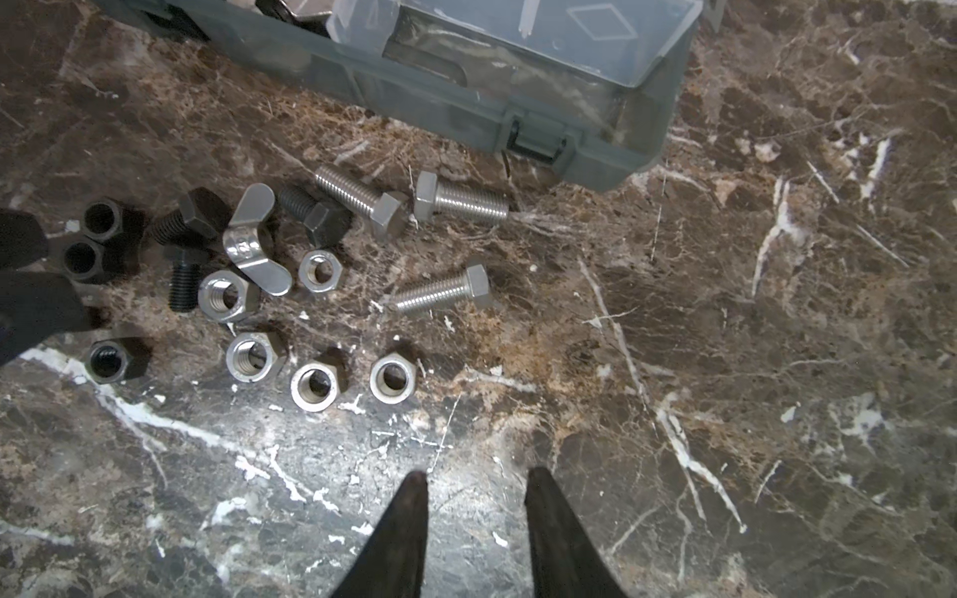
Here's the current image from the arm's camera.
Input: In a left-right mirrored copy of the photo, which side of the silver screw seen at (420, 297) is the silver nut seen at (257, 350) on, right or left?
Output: Right
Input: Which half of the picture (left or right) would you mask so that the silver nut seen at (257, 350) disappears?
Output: Left
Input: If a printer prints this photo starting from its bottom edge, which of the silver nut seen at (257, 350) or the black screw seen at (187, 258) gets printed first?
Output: The silver nut
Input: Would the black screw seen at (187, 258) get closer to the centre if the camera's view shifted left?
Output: Yes
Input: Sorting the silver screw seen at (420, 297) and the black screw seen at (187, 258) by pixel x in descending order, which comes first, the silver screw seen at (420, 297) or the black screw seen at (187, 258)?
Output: The silver screw
